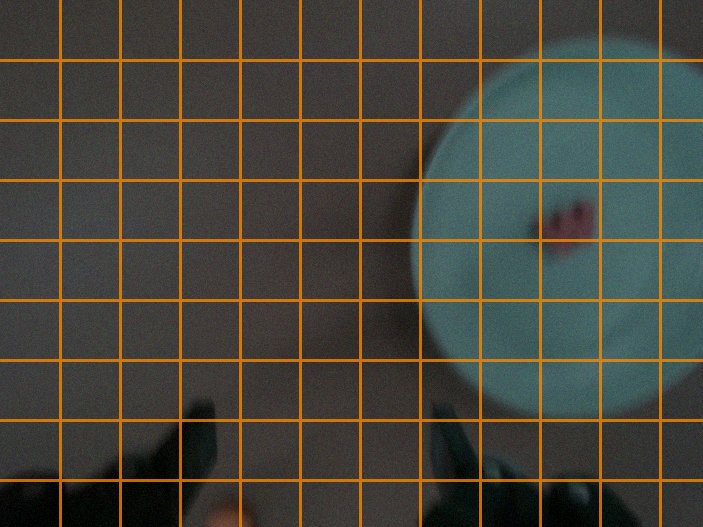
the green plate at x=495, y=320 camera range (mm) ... 242
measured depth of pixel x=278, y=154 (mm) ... 223
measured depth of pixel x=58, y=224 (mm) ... 215
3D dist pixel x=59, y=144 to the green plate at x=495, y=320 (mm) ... 248
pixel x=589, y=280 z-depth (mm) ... 247
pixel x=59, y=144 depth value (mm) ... 210
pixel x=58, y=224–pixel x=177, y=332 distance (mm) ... 81
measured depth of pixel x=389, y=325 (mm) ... 242
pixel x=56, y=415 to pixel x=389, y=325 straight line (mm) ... 188
